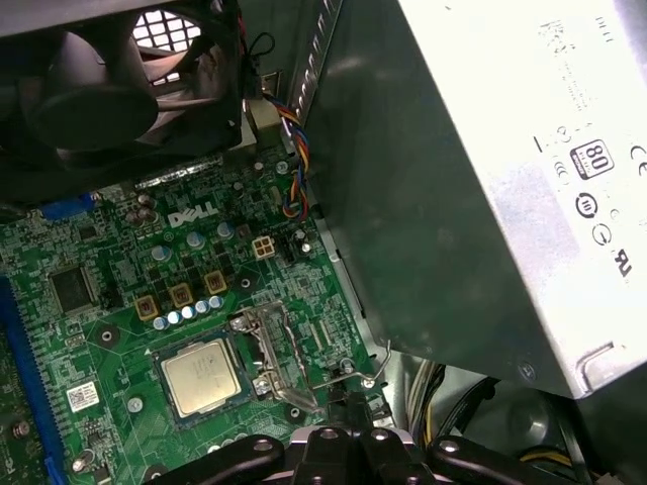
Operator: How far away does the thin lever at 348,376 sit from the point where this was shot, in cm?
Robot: 22.0 centimeters.
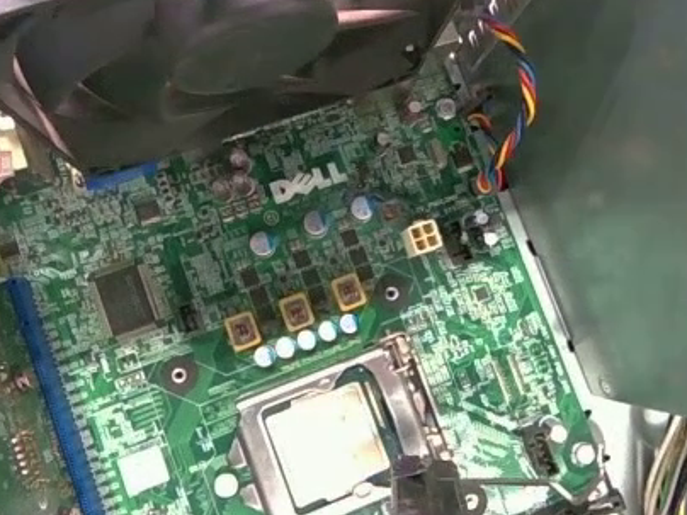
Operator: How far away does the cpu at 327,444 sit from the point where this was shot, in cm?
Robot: 22.2 centimeters.
